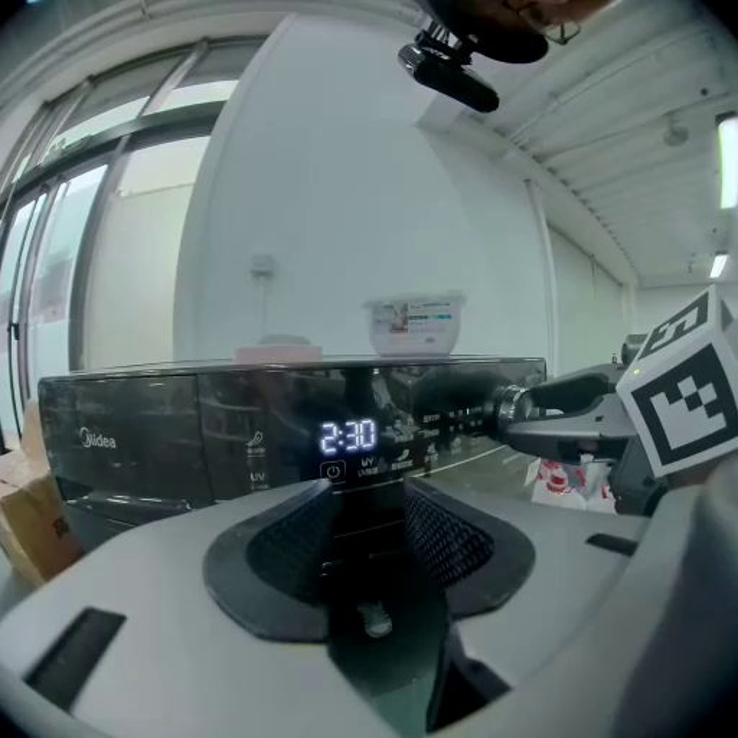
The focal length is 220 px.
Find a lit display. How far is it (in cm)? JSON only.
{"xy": [348, 437], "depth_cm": 14.8}
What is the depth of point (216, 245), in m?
0.750
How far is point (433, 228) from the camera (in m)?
1.045
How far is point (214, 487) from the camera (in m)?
0.121
